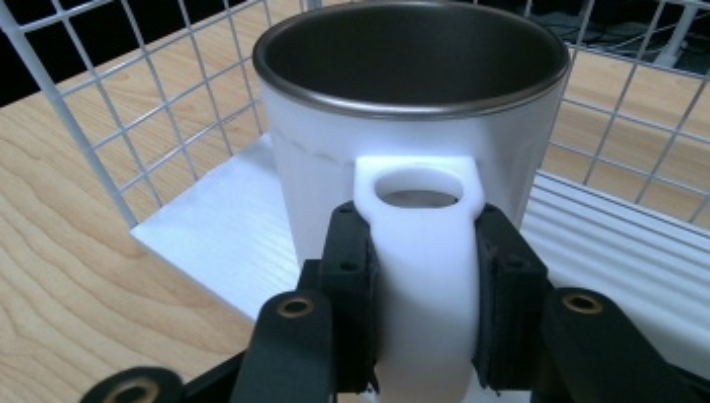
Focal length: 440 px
> Report the depth value at the white mug located at [405, 150].
8.2 cm
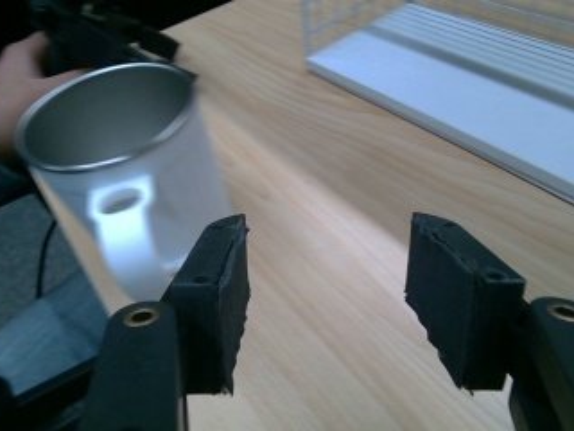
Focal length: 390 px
> Report the depth value at the mug located at [126, 169].
16.6 cm
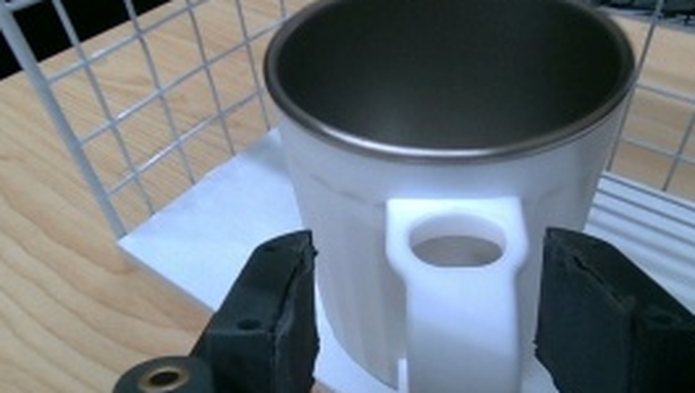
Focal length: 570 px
> Report the depth value at the point at [415, 1].
16.6 cm
